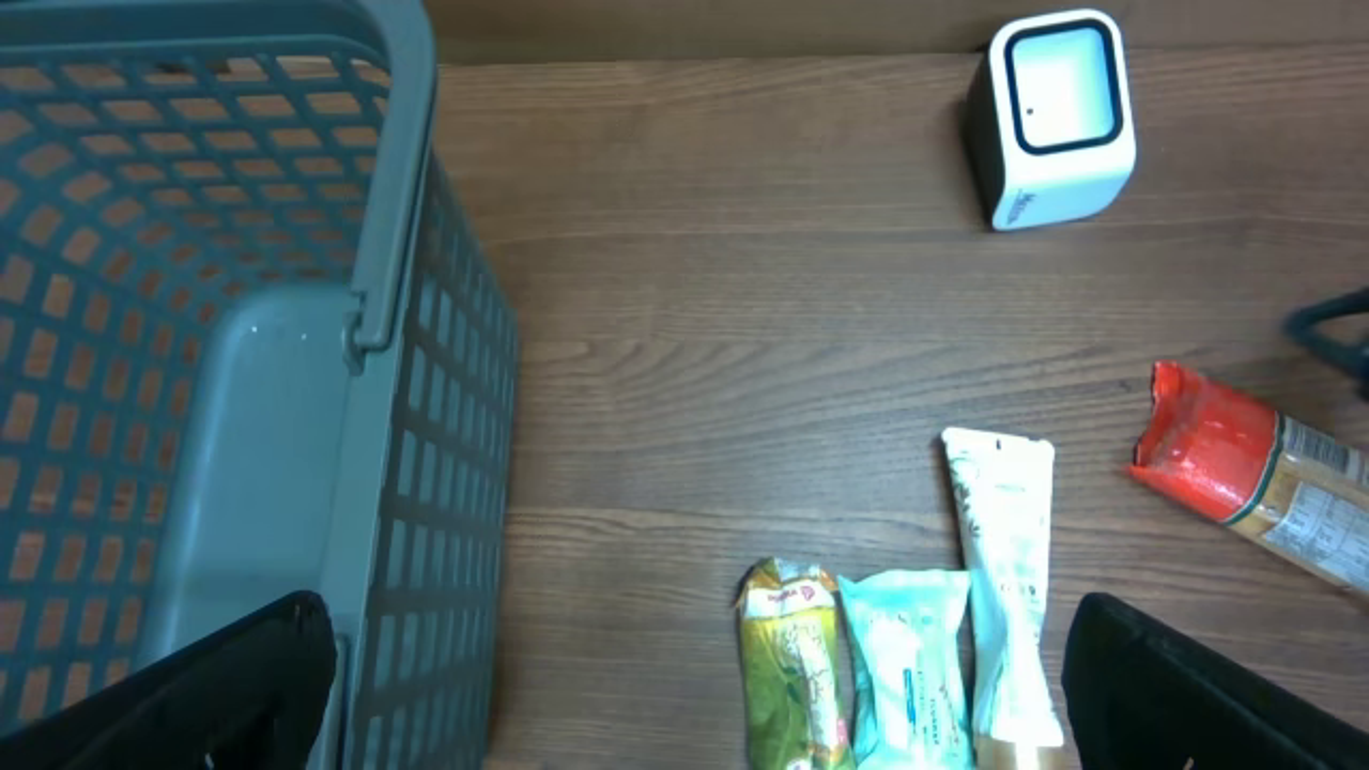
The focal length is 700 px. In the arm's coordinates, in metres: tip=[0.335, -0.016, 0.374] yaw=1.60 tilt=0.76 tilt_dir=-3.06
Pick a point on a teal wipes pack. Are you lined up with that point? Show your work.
Teal wipes pack: at (905, 606)
Where the gripper would land if it went straight down: (713, 610)
Error right in the picture ≈ 0.119 m
Error up in the picture ≈ 0.004 m
Picture right, in the arm's axes = (cos(yaw), sin(yaw)) = (cos(1.60), sin(1.60)) = (-0.029, 1.000)
Picture up, in the arm's axes = (-sin(yaw), cos(yaw)) = (-1.000, -0.029)
Move = error right × picture right + error up × picture up = 0.119 × (-0.029, 1.000) + 0.004 × (-1.000, -0.029) = (-0.007, 0.119) m
Target = tip + move = (0.335, -0.016) + (-0.007, 0.119) = (0.328, 0.103) m
Length of the move = √((-0.007)² + 0.119²) = 0.119 m
Lined up (within 0.02 m)? 0.119 ≥ 0.02, so no
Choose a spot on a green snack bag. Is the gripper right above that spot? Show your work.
Green snack bag: at (786, 602)
Where the gripper would land if it went straight down: (713, 610)
Error right in the picture ≈ 0.044 m
Error up in the picture ≈ 0.006 m
Picture right, in the arm's axes = (cos(yaw), sin(yaw)) = (cos(1.60), sin(1.60)) = (-0.029, 1.000)
Picture up, in the arm's axes = (-sin(yaw), cos(yaw)) = (-1.000, -0.029)
Move = error right × picture right + error up × picture up = 0.044 × (-0.029, 1.000) + 0.006 × (-1.000, -0.029) = (-0.007, 0.044) m
Target = tip + move = (0.335, -0.016) + (-0.007, 0.044) = (0.328, 0.028) m
Length of the move = √((-0.007)² + 0.044²) = 0.045 m
Lined up (within 0.02 m)? 0.045 ≥ 0.02, so no
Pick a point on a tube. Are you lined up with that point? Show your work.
Tube: at (1000, 463)
Where the gripper would land if it went straight down: (713, 610)
Error right in the picture ≈ 0.189 m
Error up in the picture ≈ 0.093 m
Picture right, in the arm's axes = (cos(yaw), sin(yaw)) = (cos(1.60), sin(1.60)) = (-0.029, 1.000)
Picture up, in the arm's axes = (-sin(yaw), cos(yaw)) = (-1.000, -0.029)
Move = error right × picture right + error up × picture up = 0.189 × (-0.029, 1.000) + 0.093 × (-1.000, -0.029) = (-0.098, 0.186) m
Target = tip + move = (0.335, -0.016) + (-0.098, 0.186) = (0.237, 0.170) m
Length of the move = √((-0.098)² + 0.186²) = 0.210 m
Lined up (within 0.02 m)? 0.210 ≥ 0.02, so no
